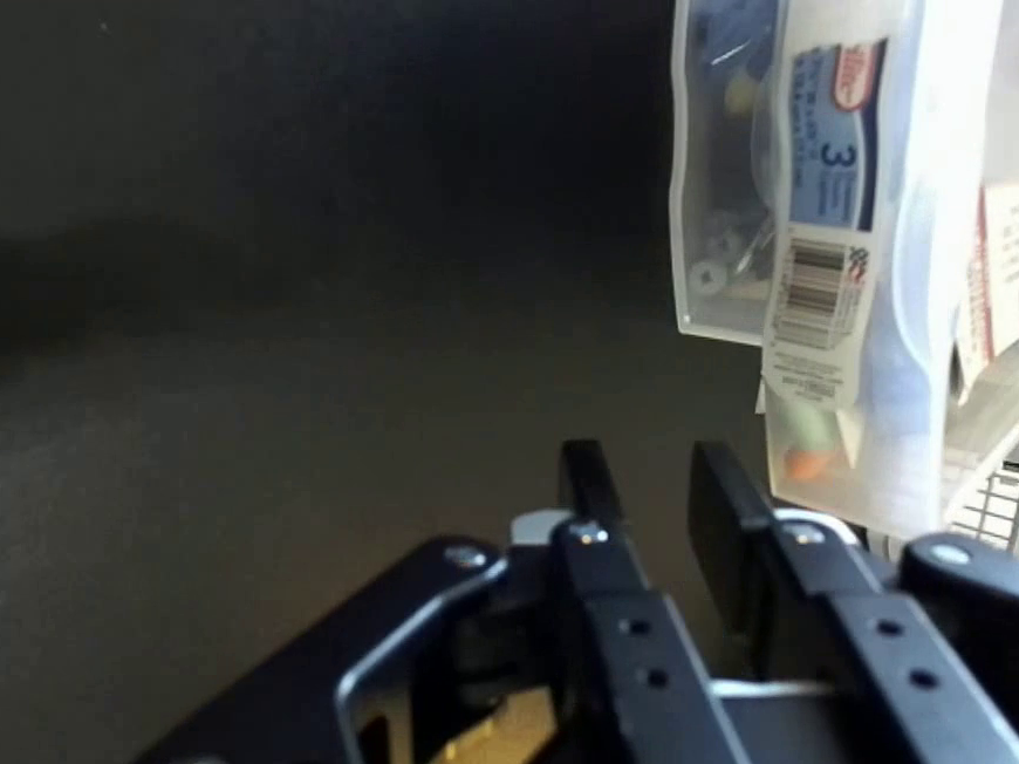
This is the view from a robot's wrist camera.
Work out how long the barcode at (x=812, y=297) is. Answer in mm. Digits only.

24

how wide the barcode at (x=812, y=297) is? Answer in mm. Digits only.

14

